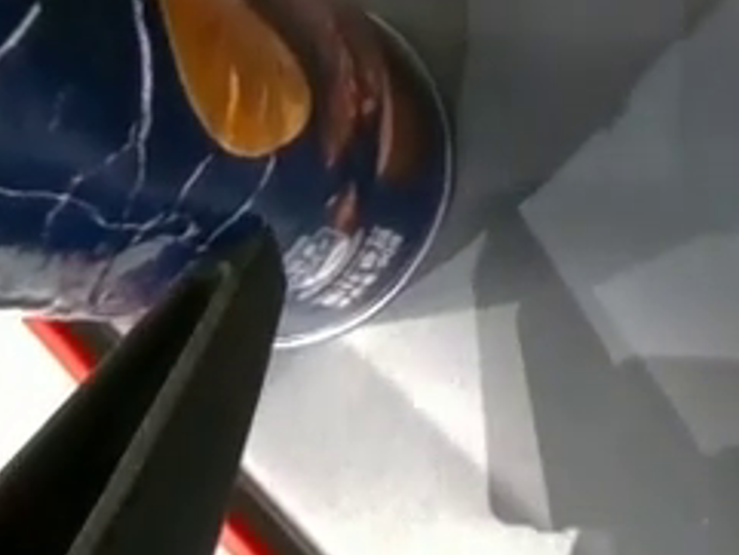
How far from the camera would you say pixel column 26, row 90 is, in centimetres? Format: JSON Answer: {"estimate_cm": 9.7}
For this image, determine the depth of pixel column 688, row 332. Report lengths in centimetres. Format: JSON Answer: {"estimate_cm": 19.0}
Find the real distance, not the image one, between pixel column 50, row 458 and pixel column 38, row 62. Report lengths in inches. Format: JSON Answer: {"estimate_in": 1.4}
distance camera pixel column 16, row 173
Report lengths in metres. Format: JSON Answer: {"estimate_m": 0.101}
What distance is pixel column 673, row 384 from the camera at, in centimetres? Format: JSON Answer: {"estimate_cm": 18.9}
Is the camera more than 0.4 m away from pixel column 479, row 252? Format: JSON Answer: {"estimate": false}
